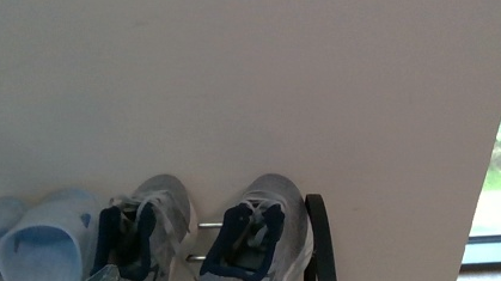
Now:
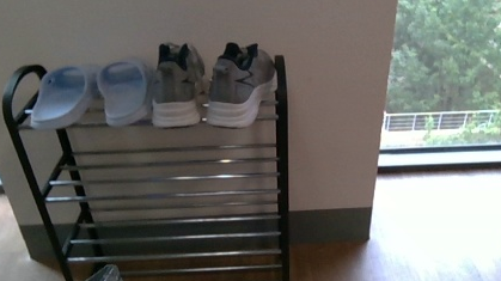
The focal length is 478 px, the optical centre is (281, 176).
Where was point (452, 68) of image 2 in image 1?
hidden
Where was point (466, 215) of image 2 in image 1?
hidden
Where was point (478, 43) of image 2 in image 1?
hidden
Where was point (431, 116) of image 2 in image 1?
hidden
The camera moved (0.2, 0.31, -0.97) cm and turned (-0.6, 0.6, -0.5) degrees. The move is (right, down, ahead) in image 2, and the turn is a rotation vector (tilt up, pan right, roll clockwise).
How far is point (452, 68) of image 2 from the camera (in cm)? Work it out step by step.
Same point in image 1: hidden, so can't triangulate
Depth: about 145.0 cm
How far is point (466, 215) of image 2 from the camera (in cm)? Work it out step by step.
Same point in image 1: hidden, so can't triangulate
Depth: about 135.9 cm
